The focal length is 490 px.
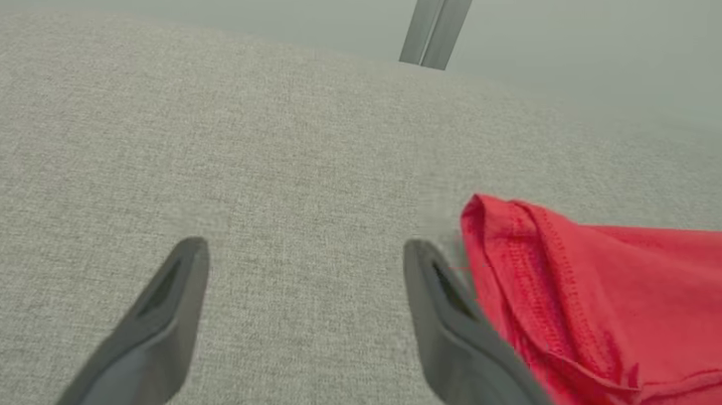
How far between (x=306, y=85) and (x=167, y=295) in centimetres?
28.9

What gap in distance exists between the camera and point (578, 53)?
79.2cm

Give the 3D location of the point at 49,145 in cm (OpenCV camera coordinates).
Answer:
(-16.4, -3.1, 23.5)

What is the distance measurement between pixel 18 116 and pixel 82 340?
15.9 centimetres

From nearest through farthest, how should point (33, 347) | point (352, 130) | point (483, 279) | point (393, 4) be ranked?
1. point (33, 347)
2. point (483, 279)
3. point (352, 130)
4. point (393, 4)

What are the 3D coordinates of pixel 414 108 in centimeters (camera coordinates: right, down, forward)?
(3.7, -6.8, 36.4)

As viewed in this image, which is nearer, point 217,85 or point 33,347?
point 33,347

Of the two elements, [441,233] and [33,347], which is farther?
[441,233]

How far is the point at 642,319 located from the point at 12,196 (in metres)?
0.304

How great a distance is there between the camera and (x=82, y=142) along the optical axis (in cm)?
24.3

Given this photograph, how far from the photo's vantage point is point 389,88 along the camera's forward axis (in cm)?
38.8

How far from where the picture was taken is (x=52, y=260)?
0.183 metres

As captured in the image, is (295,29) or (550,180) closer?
(550,180)

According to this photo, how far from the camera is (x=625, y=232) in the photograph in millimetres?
291

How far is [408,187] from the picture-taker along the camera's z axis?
11.04 inches

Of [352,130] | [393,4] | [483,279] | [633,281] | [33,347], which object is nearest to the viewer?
[33,347]

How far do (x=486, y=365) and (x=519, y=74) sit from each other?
31.25 inches

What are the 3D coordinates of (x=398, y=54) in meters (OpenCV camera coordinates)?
(0.054, -0.228, 0.767)

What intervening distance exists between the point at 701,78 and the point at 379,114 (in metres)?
0.725

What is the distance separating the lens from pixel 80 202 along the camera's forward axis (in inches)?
8.29

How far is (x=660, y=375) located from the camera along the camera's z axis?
0.222 meters

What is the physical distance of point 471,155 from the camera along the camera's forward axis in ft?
1.071

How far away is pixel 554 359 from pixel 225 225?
15.4 centimetres
